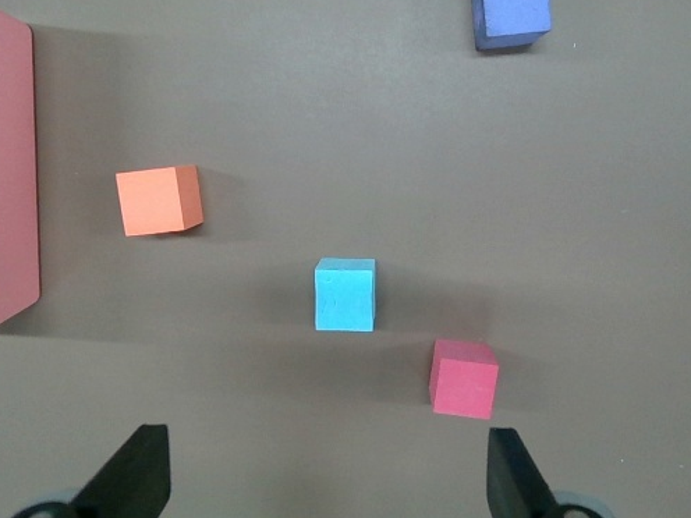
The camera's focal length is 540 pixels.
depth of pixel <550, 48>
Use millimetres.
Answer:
About 528 millimetres.
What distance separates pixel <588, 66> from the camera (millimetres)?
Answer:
Approximately 529 millimetres.
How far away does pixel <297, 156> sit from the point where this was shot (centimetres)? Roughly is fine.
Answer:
The depth is 57 centimetres.
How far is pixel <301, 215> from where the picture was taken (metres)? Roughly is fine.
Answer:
Looks like 0.58 metres.
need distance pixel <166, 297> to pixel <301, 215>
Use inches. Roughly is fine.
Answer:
I'd say 7 inches.
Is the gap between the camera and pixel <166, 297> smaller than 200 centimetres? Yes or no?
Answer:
yes
